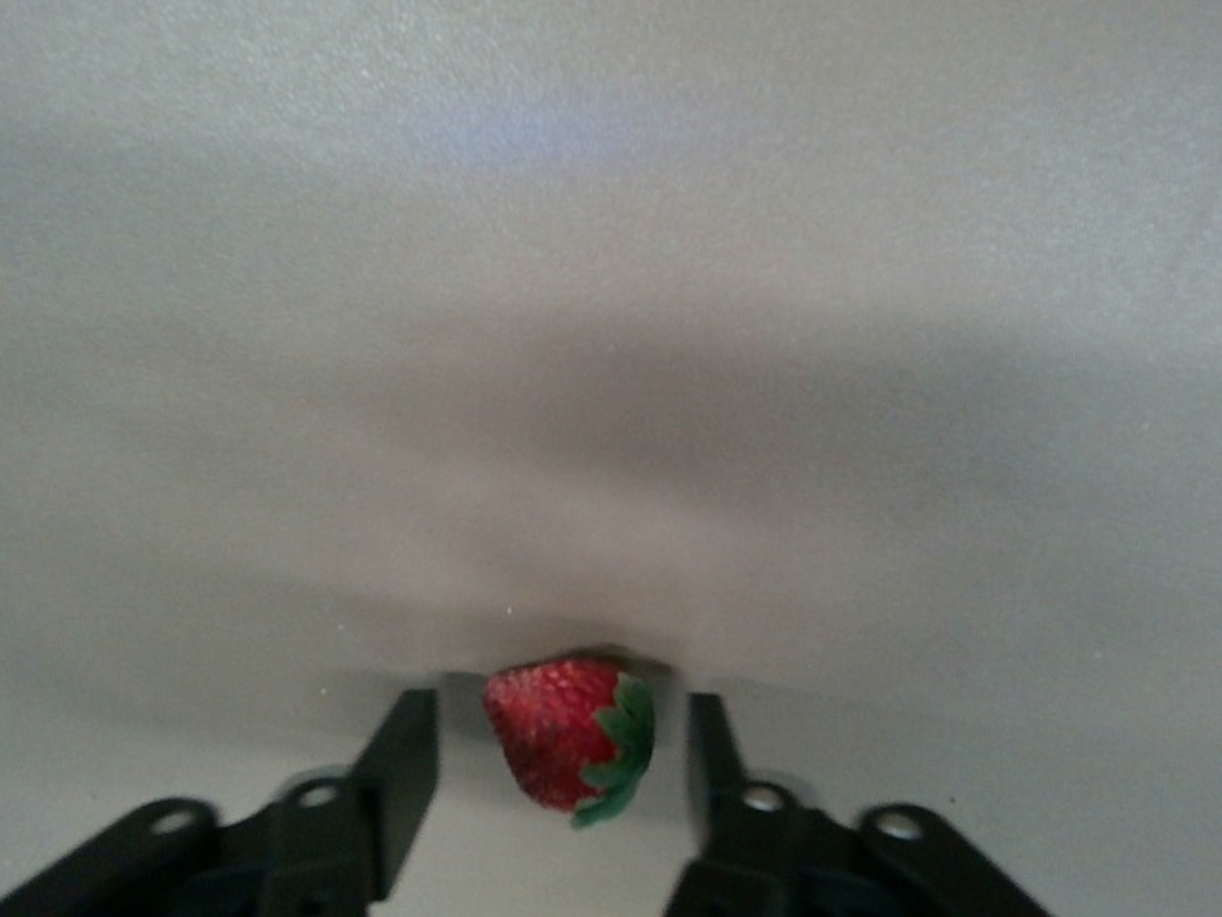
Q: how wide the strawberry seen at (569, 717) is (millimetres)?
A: Approx. 30 millimetres
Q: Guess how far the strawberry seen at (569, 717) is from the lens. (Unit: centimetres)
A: Approx. 14 centimetres
